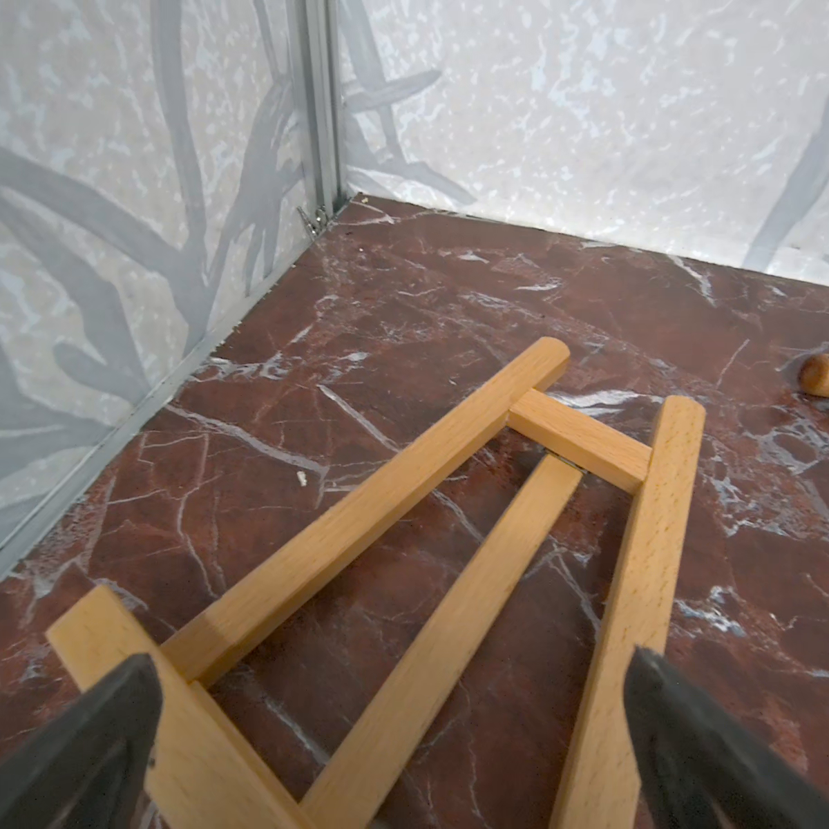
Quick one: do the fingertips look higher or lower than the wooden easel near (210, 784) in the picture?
higher
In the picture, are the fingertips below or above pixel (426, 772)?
above
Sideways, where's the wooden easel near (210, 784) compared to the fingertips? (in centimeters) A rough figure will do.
5 cm left
